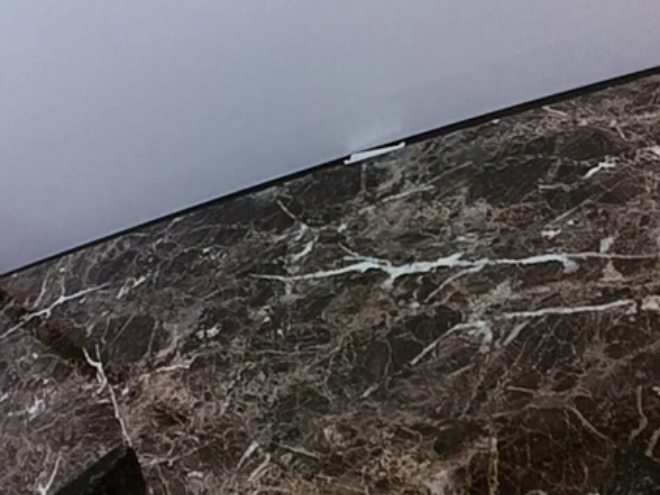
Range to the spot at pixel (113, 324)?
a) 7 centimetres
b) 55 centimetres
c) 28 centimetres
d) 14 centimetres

b) 55 centimetres

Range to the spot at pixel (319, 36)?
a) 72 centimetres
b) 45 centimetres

b) 45 centimetres

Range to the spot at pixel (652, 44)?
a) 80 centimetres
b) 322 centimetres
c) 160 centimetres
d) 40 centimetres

d) 40 centimetres

